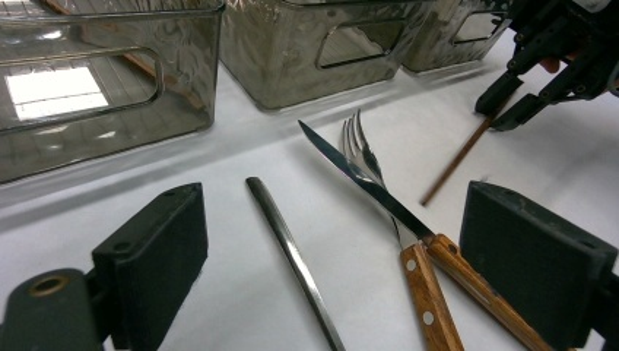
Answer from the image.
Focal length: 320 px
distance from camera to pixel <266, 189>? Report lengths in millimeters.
181

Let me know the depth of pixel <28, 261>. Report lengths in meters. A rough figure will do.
0.13

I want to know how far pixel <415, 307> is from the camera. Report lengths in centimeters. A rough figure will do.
16

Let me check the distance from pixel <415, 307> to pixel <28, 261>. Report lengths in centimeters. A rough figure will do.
18

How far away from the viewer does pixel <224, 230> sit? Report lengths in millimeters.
161

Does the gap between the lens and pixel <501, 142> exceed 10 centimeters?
Yes.

